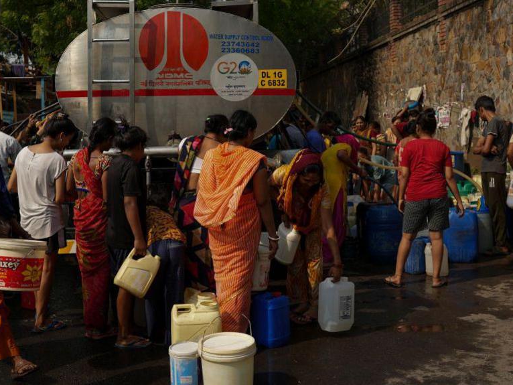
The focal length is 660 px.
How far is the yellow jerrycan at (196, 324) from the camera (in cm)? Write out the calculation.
Edges: (171, 323), (221, 323)
Real span ≈ 33.7 cm
Span in the image = 221 - 171 = 50 px
Distance = focal length × real span / span in the image = 660 × 33.7 / 50 = 444.8 cm
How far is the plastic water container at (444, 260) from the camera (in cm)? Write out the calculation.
Edges: (429, 242), (429, 276)
Real span ≈ 36.5 cm
Span in the image = 276 - 242 = 34 px
Distance = focal length × real span / span in the image = 660 × 36.5 / 34 = 708.5 cm
